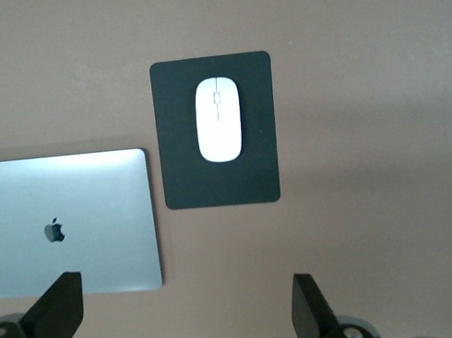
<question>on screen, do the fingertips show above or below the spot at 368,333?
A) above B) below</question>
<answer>A) above</answer>
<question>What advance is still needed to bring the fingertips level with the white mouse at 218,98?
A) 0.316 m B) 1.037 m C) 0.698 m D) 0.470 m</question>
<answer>A) 0.316 m</answer>
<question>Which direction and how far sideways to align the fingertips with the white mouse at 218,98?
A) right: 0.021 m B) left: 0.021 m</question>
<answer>A) right: 0.021 m</answer>
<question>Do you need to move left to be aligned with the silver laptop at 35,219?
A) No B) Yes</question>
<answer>B) Yes</answer>
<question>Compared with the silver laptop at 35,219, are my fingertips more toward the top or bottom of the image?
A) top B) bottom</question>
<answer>B) bottom</answer>
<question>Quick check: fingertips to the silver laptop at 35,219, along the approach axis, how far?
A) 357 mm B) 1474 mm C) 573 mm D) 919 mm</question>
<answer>A) 357 mm</answer>
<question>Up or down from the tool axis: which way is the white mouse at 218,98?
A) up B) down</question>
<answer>A) up</answer>
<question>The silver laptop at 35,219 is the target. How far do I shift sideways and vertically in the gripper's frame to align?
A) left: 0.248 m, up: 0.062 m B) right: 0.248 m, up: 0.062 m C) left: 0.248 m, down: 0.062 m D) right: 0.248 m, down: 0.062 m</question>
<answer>C) left: 0.248 m, down: 0.062 m</answer>
